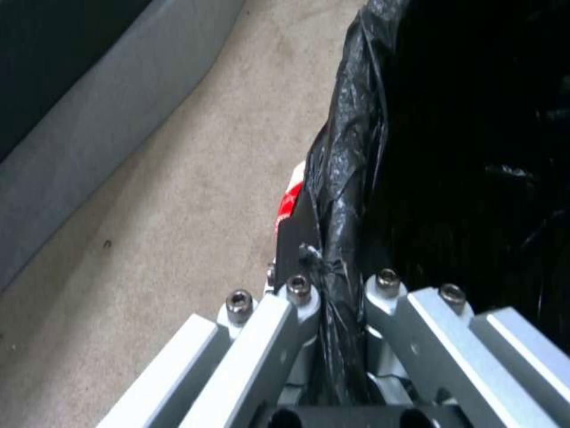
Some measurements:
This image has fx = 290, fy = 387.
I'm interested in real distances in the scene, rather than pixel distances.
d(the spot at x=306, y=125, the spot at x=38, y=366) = 60 centimetres
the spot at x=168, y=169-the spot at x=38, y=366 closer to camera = The spot at x=38, y=366
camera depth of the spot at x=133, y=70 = 62 centimetres
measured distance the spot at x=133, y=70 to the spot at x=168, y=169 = 17 centimetres
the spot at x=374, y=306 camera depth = 9 centimetres
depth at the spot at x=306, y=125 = 65 centimetres
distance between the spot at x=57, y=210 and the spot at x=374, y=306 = 74 centimetres
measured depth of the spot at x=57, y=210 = 62 centimetres
